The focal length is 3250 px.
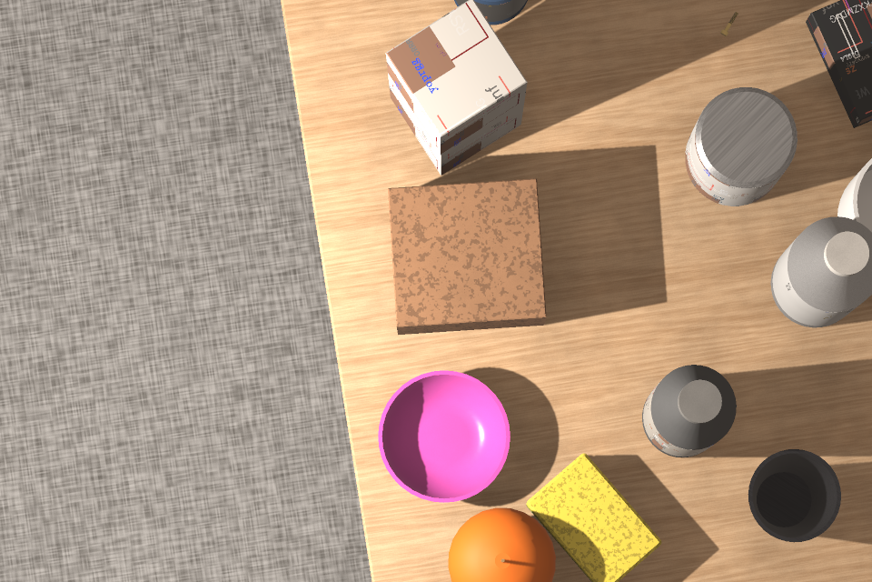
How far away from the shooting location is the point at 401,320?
238.2 centimetres

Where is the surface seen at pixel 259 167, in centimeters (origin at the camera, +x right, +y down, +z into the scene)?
(-18.3, -12.8, 336.9)

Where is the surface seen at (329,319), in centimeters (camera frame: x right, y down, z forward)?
(-11.0, 3.0, 335.3)

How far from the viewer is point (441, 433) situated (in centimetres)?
243.4

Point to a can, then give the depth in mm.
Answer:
[740,146], 2349 mm

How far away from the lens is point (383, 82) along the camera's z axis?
8.090ft

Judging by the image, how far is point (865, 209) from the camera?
2450mm

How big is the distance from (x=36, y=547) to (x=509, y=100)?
119.6 cm

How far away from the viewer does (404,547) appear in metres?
2.43

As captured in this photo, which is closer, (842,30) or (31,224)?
(842,30)

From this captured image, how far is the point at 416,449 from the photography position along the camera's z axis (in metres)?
2.43

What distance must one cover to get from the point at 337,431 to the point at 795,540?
1.05 metres

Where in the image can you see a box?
(456,86)

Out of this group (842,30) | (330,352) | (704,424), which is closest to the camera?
(704,424)

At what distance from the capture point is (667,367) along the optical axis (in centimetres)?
244.3

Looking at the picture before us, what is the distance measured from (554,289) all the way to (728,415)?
209mm

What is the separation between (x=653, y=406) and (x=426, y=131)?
0.26 meters

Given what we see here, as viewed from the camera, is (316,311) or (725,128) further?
(316,311)

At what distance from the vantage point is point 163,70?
11.089 ft
